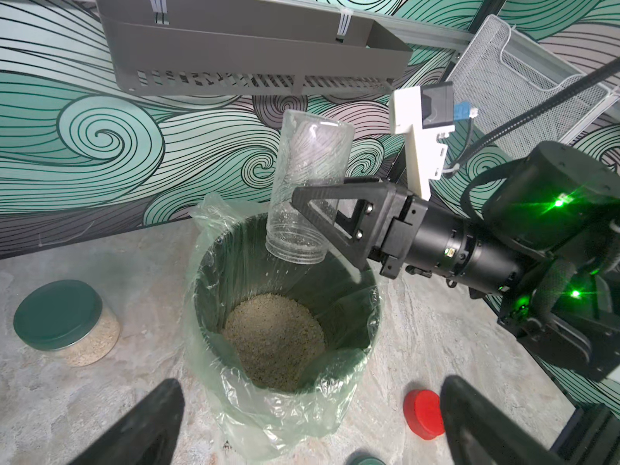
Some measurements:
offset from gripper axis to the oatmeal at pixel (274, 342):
left 6.1cm, down 25.3cm
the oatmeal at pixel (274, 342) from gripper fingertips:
36.1cm
